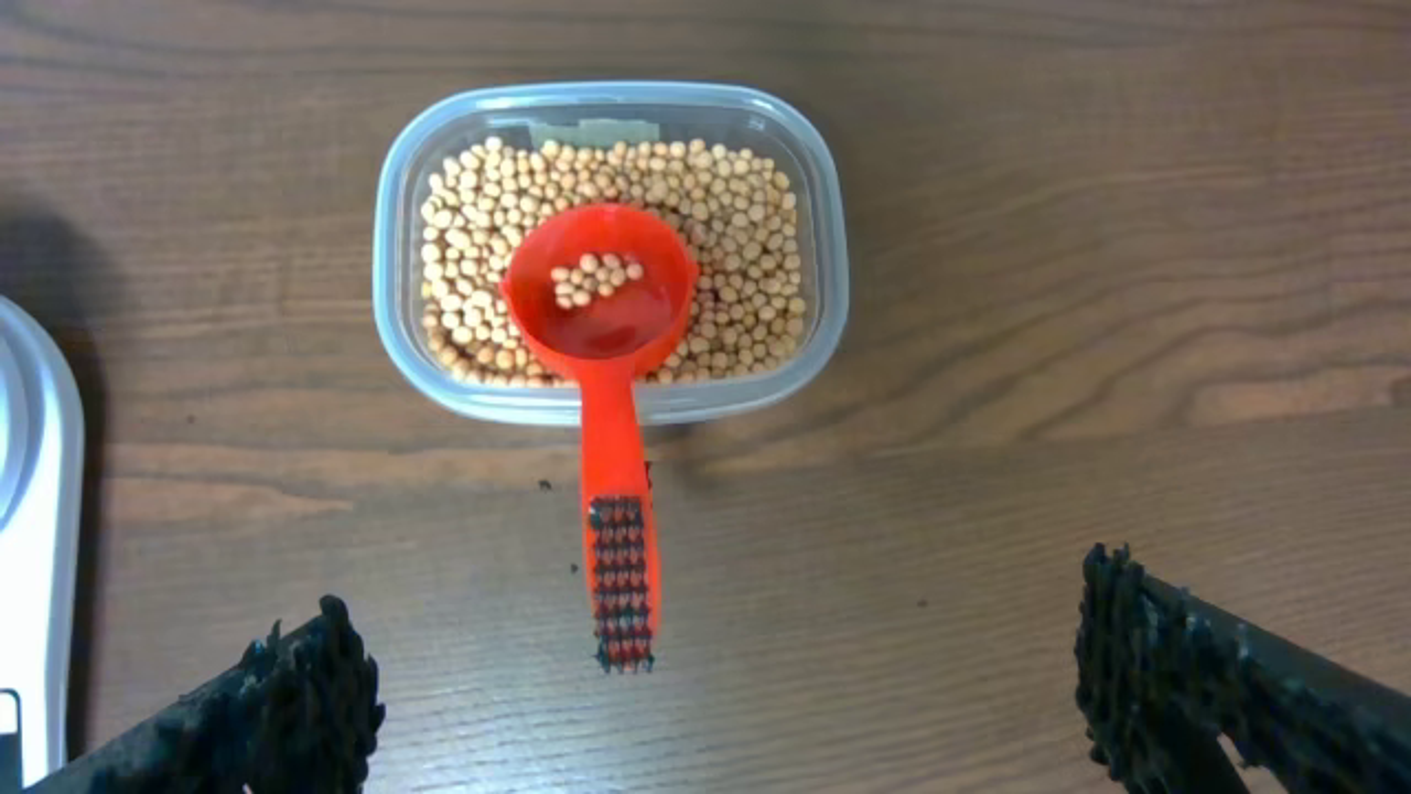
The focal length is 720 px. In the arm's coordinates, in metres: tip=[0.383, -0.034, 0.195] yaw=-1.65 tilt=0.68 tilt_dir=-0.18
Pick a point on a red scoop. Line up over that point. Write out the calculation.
Red scoop: pixel (609, 340)
Going straight down, the gripper lands at: (664, 609)
Error right in the image: about -0.020 m
Error up in the image: about 0.091 m
Image right, in the arm's axes = (cos(yaw), sin(yaw)) = (cos(-1.65), sin(-1.65)) = (-0.079, -0.997)
Image up, in the arm's axes = (-sin(yaw), cos(yaw)) = (0.997, -0.079)
Move = error right * image right + error up * image up = -0.020 * (-0.079, -0.997) + 0.091 * (0.997, -0.079) = (0.092, 0.013) m
New position = tip + move = (0.383, -0.034) + (0.092, 0.013) = (0.475, -0.021) m
Distance to move = sqrt(0.092^2 + 0.013^2) = 0.093 m
Lined up before moving (within 0.02 m)? 0.093 >= 0.02, so no
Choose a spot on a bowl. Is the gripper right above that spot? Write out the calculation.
Bowl: pixel (596, 113)
Going straight down, the gripper lands at: (664, 609)
Error right in the image: about -0.028 m
Error up in the image: about 0.170 m
Image right, in the arm's axes = (cos(yaw), sin(yaw)) = (cos(-1.65), sin(-1.65)) = (-0.079, -0.997)
Image up, in the arm's axes = (-sin(yaw), cos(yaw)) = (0.997, -0.079)
Move = error right * image right + error up * image up = -0.028 * (-0.079, -0.997) + 0.170 * (0.997, -0.079) = (0.172, 0.014) m
New position = tip + move = (0.383, -0.034) + (0.172, 0.014) = (0.555, -0.020) m
Distance to move = sqrt(0.172^2 + 0.014^2) = 0.173 m
Lined up (within 0.02 m)? 0.173 >= 0.02, so no
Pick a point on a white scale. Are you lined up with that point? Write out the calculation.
White scale: pixel (40, 411)
Going straight down, the gripper lands at: (664, 609)
Error right in the image: about -0.232 m
Error up in the image: about 0.066 m
Image right, in the arm's axes = (cos(yaw), sin(yaw)) = (cos(-1.65), sin(-1.65)) = (-0.079, -0.997)
Image up, in the arm's axes = (-sin(yaw), cos(yaw)) = (0.997, -0.079)
Move = error right * image right + error up * image up = -0.232 * (-0.079, -0.997) + 0.066 * (0.997, -0.079) = (0.084, 0.226) m
New position = tip + move = (0.383, -0.034) + (0.084, 0.226) = (0.467, 0.192) m
Distance to move = sqrt(0.084^2 + 0.226^2) = 0.241 m
Lined up (within 0.02 m)? 0.241 >= 0.02, so no
